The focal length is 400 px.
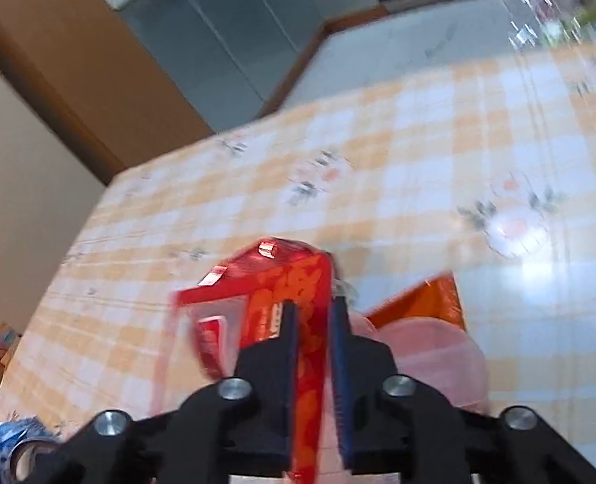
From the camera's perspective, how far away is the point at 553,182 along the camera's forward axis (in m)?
0.22

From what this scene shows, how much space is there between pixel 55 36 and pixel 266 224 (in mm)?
889

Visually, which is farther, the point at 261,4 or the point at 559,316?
the point at 261,4

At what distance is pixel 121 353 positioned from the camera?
1.161 ft

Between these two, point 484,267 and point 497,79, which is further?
point 497,79

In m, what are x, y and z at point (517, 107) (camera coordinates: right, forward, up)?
(0.178, 0.273, 0.107)

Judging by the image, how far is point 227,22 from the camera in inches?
52.90

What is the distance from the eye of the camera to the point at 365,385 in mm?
85

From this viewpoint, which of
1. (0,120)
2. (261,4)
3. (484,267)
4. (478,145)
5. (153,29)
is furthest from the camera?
(261,4)

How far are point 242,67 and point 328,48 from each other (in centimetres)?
59.6

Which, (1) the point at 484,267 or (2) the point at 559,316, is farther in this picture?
(1) the point at 484,267

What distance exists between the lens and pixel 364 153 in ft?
1.12

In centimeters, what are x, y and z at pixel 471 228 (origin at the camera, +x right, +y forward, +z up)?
(11.1, 23.6, 0.8)

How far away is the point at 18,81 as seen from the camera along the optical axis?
0.76 metres

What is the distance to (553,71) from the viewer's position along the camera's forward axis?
0.890 ft

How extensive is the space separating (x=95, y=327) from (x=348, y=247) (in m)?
0.32

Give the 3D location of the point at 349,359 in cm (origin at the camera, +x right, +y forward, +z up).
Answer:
(1.2, 9.4, -2.9)

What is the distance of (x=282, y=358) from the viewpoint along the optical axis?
9.7 cm

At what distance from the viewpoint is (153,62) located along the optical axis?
1020 mm

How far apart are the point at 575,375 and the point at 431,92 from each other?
28.4 cm

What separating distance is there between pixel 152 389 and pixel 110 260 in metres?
0.25

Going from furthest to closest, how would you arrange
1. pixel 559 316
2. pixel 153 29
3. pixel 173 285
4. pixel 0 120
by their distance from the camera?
1. pixel 153 29
2. pixel 0 120
3. pixel 173 285
4. pixel 559 316

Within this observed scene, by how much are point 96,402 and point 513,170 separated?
411mm
